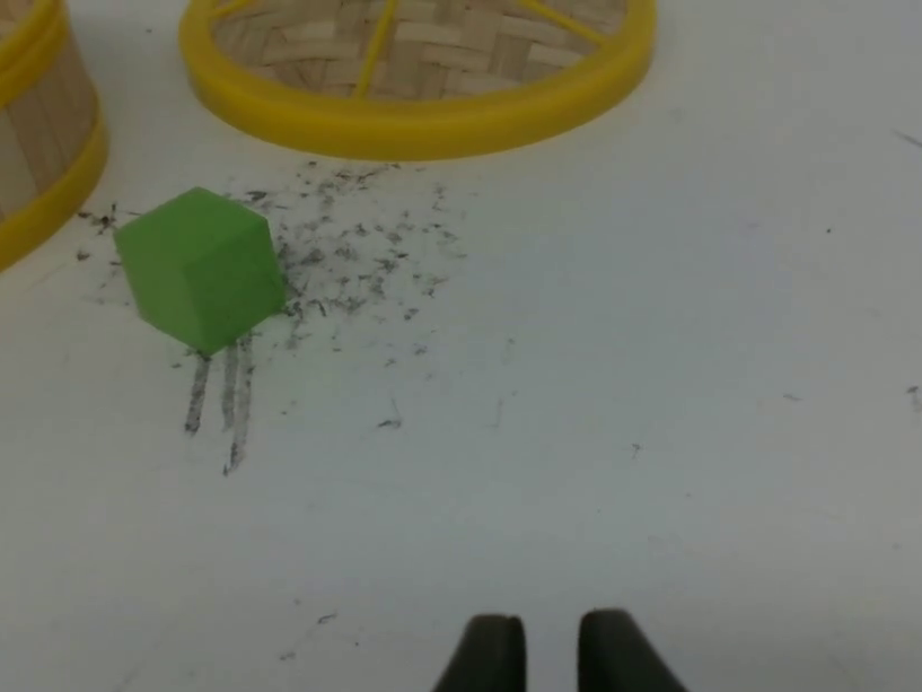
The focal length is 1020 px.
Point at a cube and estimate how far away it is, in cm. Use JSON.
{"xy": [196, 250], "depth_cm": 30.6}
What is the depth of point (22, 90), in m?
0.347
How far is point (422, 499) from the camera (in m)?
0.277
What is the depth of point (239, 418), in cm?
30.2
